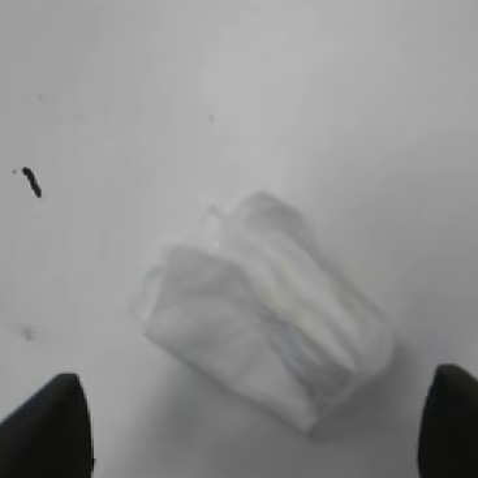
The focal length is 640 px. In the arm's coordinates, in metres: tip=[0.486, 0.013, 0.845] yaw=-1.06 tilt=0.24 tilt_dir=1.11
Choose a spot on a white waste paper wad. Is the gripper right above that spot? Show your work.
White waste paper wad: at (244, 300)
Going straight down, the gripper lands at: (281, 336)
Offset right in the image: about -0.010 m
Offset up in the image: about 0.010 m
Image right, in the arm's axes = (cos(yaw), sin(yaw)) = (cos(-1.06), sin(-1.06)) = (0.489, -0.872)
Image up, in the arm's axes = (-sin(yaw), cos(yaw)) = (0.872, 0.489)
Move = offset right * image right + offset up * image up = -0.010 * (0.489, -0.872) + 0.010 * (0.872, 0.489) = (0.004, 0.014) m
Goal = tip + move = (0.486, 0.013) + (0.004, 0.014) = (0.490, 0.027) m
Length of the move = sqrt(0.004^2 + 0.014^2) = 0.015 m
Lined up (within 0.02 m)? 0.015 < 0.02, so yes
